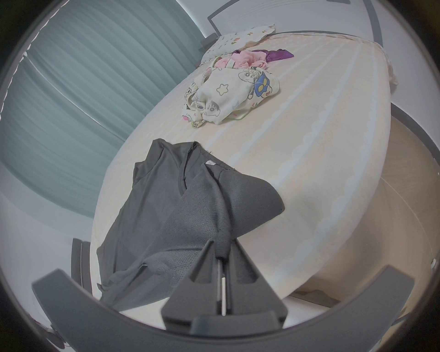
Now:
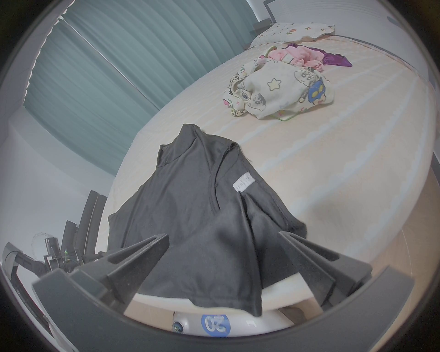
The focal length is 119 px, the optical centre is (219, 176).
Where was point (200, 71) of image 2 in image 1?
[158, 95]
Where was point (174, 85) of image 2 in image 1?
[135, 114]
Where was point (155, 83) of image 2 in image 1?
[116, 115]
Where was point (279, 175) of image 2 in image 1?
[246, 165]
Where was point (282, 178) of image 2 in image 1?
[249, 167]
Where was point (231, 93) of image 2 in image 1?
[188, 108]
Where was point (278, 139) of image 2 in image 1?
[237, 136]
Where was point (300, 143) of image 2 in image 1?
[258, 133]
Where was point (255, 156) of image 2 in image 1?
[221, 156]
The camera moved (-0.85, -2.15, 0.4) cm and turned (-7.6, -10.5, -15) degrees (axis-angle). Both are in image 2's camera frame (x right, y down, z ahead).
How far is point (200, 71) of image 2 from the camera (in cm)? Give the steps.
Same point in image 1: (158, 95)
Lens distortion: too large to triangulate
Depth by eye ≈ 112.0 cm
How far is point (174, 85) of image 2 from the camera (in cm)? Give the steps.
Same point in image 1: (135, 114)
Lens distortion: too large to triangulate
Depth by eye ≈ 117.2 cm
